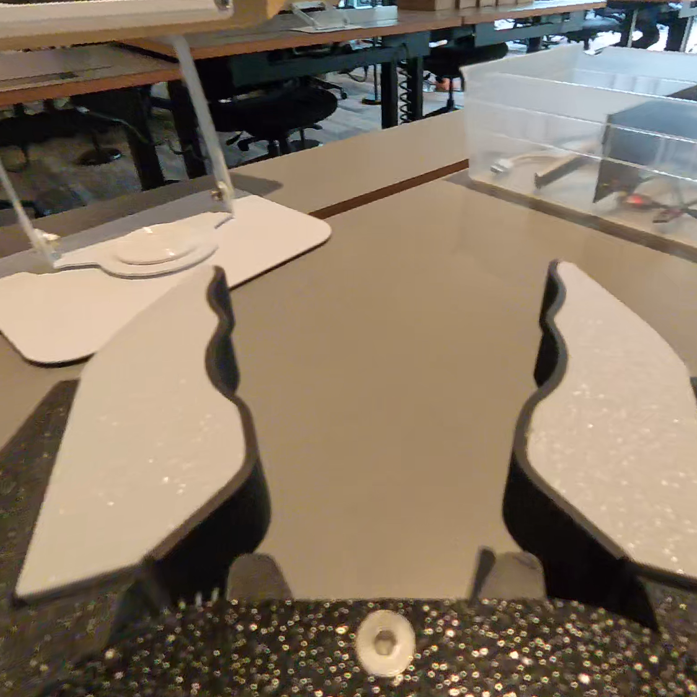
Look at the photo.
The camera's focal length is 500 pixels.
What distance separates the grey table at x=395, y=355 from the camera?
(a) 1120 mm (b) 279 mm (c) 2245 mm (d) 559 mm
(b)
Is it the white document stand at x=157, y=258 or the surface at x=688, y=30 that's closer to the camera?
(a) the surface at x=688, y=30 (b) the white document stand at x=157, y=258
(b)
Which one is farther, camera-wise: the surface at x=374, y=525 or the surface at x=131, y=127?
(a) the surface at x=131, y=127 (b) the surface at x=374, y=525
(a)
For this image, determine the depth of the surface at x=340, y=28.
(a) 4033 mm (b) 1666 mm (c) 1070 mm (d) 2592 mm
(b)
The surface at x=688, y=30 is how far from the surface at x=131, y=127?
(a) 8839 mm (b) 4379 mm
(b)
